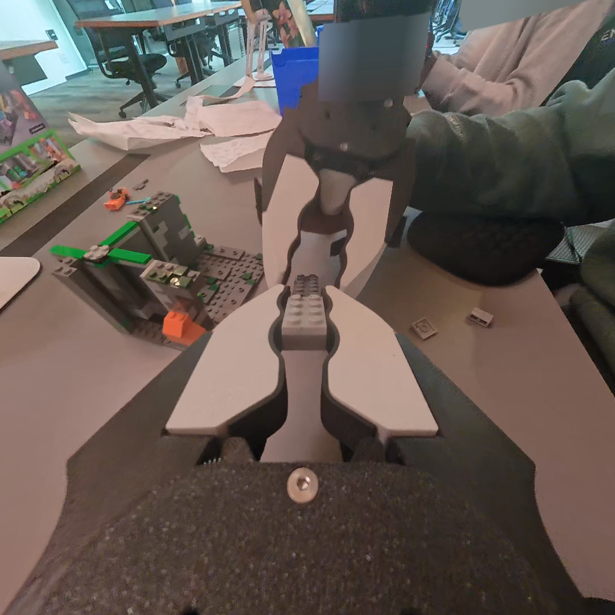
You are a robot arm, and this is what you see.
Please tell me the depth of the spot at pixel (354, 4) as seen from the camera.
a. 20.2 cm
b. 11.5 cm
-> b
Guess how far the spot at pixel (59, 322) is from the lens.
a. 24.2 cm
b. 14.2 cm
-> a
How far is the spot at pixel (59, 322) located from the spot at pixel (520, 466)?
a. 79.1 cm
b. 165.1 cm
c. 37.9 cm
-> c
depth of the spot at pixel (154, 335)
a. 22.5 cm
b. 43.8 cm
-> a
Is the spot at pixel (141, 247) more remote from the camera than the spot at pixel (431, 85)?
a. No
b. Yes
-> a
